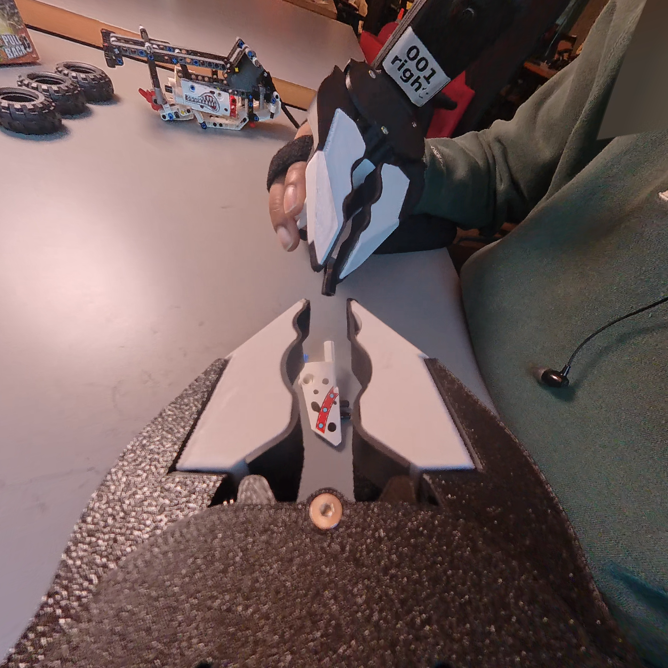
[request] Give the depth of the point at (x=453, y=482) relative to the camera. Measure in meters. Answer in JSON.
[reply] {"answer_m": 0.061}
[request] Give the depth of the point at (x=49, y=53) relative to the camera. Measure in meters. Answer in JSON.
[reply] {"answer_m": 0.405}
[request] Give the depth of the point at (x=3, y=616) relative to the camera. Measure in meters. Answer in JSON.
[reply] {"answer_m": 0.108}
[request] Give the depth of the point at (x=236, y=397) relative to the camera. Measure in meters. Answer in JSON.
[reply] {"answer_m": 0.081}
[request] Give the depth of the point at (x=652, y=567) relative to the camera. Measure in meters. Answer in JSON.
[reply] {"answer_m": 0.145}
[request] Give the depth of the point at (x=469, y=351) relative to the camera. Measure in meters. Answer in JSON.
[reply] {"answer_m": 0.259}
